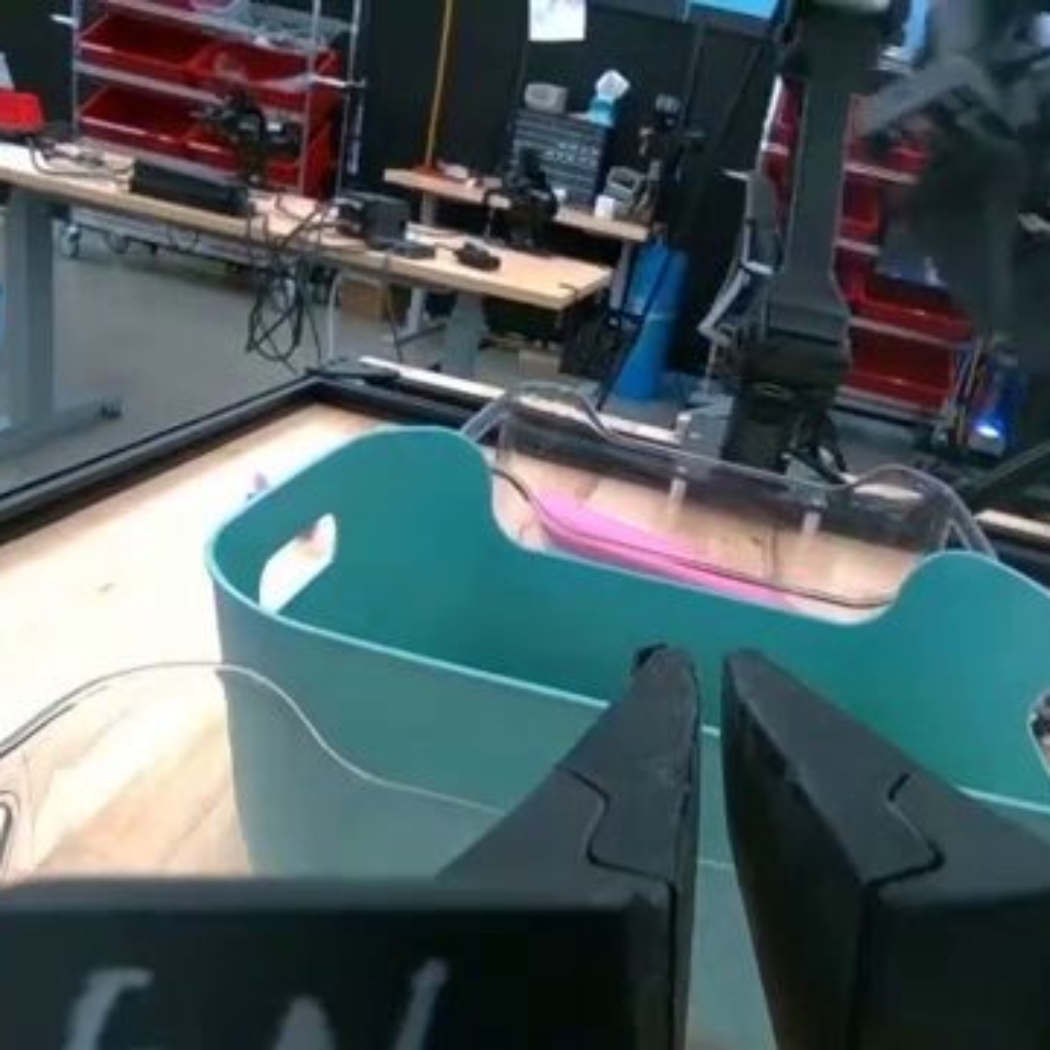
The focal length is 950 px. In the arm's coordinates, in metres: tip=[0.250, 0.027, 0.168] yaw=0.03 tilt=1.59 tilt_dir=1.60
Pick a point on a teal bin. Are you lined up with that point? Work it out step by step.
Teal bin: pixel (500, 611)
Going straight down, the gripper lands: below the picture
Offset right in the picture ≈ -0.041 m
Offset up in the picture ≈ 0.282 m
Picture right, in the arm's axes = (cos(yaw), sin(yaw)) = (cos(0.03), sin(0.03)) = (1.000, 0.030)
Picture up, in the arm's axes = (-sin(yaw), cos(yaw)) = (-0.030, 1.000)
Move = offset right * picture right + offset up * picture up = -0.041 * (1.000, 0.030) + 0.282 * (-0.030, 1.000) = (-0.049, 0.281) m
Target = tip + move = (0.250, 0.027) + (-0.049, 0.281) = (0.201, 0.308) m
Length of the move = sqrt((-0.049)^2 + 0.281^2) = 0.285 m
Lined up (within 0.02 m)? 0.285 >= 0.02, so no
